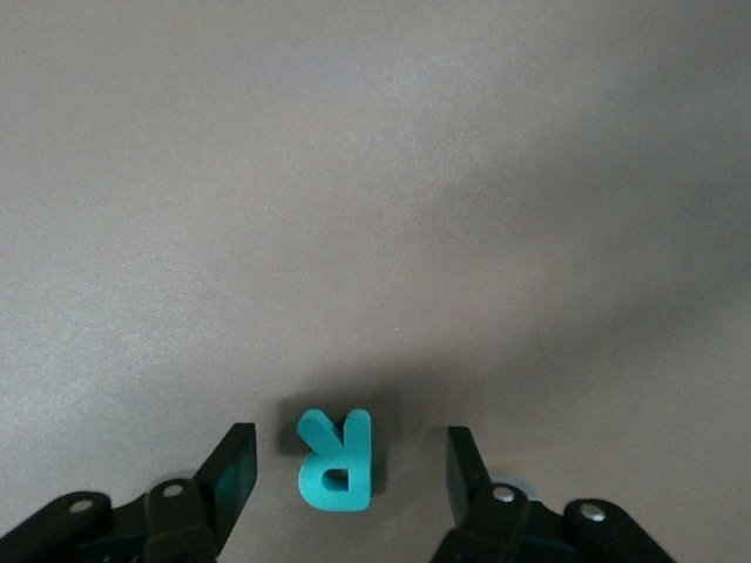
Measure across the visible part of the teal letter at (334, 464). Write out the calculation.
Physical size ≈ 3.0 cm
Endpoints: (334, 425), (334, 510)
Size in the image = 510 − 425 = 85 px
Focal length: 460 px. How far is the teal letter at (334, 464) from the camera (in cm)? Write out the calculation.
Depth = focal length × physical size ÷ size in the image = 460 × 3.0 ÷ 85 = 16.2 cm
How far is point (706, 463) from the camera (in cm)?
16.1
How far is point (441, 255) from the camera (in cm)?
15.9
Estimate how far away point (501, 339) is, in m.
0.160
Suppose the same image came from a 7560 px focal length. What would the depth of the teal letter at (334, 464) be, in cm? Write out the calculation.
Depth = focal length × physical size ÷ size in the image = 7560 × 3.0 ÷ 85 = 266.8 cm
